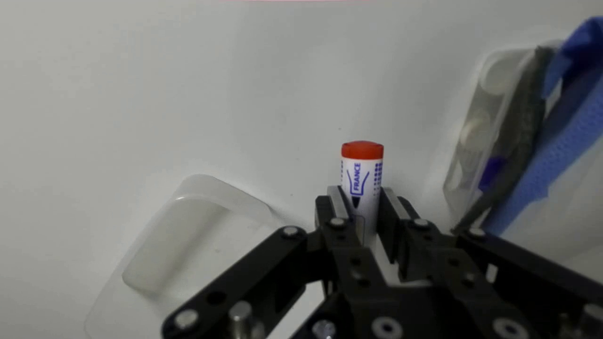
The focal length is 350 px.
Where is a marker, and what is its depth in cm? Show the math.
Position in the image: (361, 152)
Endpoints: (344, 192), (379, 195)
Apparent size = sqrt((379 - 344)^2 + (195 - 192)^2) = 35 px
Physical size: about 1.6 cm
Depth = focal length * physical size / apparent size = 350 * 1.6 / 35 = 16.0 cm
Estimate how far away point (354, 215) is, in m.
0.16
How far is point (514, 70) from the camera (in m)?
0.29
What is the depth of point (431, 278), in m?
0.10
